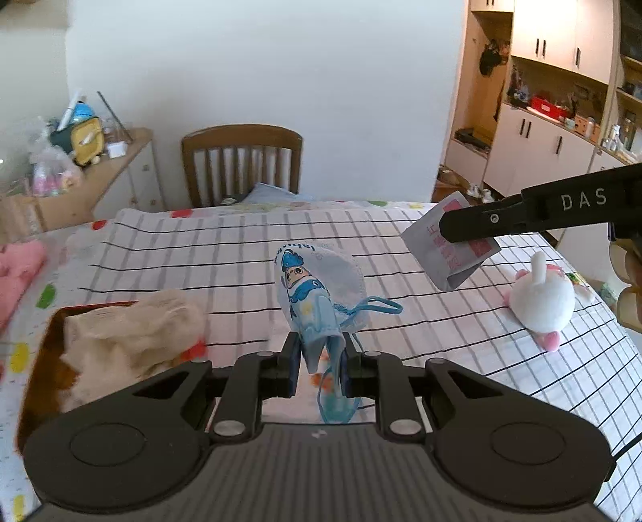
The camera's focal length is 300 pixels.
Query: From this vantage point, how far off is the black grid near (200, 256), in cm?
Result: 42.7 cm, roughly.
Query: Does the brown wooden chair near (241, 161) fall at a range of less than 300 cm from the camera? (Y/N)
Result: Y.
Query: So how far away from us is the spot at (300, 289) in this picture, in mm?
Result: Roughly 152 mm.
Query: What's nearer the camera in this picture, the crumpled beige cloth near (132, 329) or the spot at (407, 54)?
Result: The crumpled beige cloth near (132, 329), I think.
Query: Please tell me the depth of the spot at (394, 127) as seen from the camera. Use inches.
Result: That's 45.8 in.
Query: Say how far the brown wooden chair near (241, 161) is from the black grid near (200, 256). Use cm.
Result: Somewhere around 76.6 cm.
